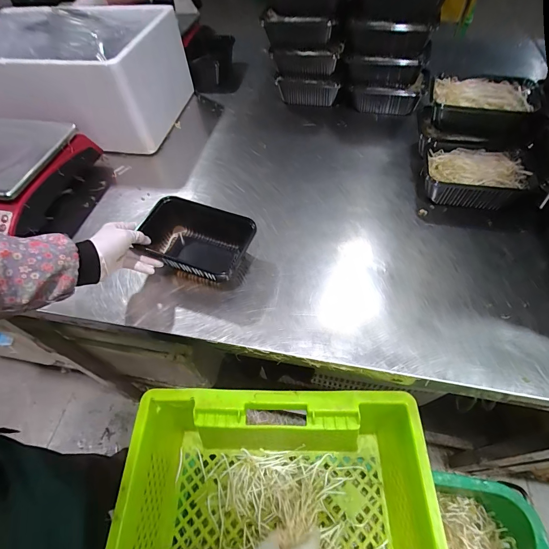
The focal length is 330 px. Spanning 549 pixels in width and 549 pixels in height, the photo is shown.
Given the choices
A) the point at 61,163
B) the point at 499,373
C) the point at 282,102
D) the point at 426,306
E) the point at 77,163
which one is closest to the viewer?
the point at 499,373

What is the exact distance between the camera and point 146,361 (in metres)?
0.873

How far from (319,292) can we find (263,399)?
18.7cm

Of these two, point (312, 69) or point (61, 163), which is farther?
point (312, 69)

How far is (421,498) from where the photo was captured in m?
0.427

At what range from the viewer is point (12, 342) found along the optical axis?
3.138 feet

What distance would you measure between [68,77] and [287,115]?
1.579 feet

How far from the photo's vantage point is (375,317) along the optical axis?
50.1cm

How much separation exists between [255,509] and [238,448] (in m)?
0.097

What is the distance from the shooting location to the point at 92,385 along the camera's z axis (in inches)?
50.16

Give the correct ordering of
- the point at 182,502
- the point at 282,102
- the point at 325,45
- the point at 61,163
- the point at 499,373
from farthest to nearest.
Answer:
the point at 282,102
the point at 325,45
the point at 61,163
the point at 182,502
the point at 499,373

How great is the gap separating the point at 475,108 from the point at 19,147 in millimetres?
862

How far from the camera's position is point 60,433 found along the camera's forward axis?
3.962ft

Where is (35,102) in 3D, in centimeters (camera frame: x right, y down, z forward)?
(-49.7, -35.7, 67.7)

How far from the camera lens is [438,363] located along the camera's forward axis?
1.474 feet

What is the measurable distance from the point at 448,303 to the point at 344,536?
1.329 ft

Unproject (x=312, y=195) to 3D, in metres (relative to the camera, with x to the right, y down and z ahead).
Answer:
(0.077, -0.162, 0.664)

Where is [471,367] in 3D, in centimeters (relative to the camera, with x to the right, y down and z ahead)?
(26.8, 12.7, 44.4)

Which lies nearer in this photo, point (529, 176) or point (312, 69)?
point (529, 176)

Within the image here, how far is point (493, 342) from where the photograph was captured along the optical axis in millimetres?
461

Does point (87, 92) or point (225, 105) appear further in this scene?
point (225, 105)

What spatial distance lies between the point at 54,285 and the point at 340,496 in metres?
0.548

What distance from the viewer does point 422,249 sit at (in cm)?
56.5
